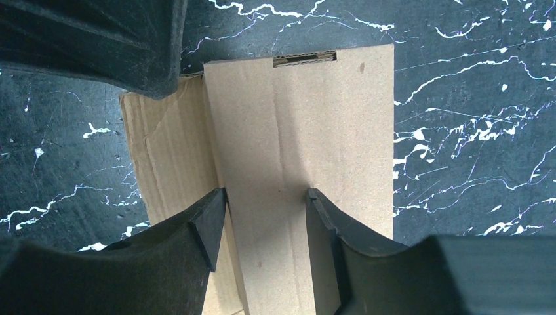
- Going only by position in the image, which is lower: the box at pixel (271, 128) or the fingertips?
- the fingertips
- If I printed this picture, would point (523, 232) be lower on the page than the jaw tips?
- yes
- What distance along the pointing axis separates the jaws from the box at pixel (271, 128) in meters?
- 0.016 m
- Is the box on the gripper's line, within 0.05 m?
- yes
